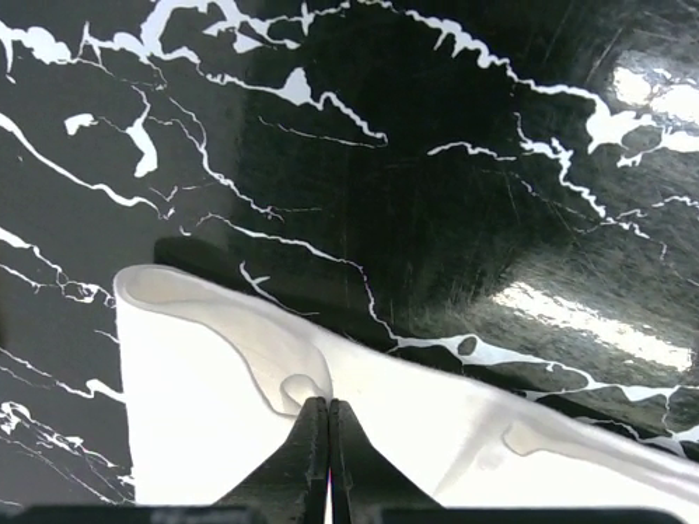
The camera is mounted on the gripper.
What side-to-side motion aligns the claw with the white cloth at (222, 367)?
3.4 cm left.
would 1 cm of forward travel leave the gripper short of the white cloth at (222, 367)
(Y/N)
Y.
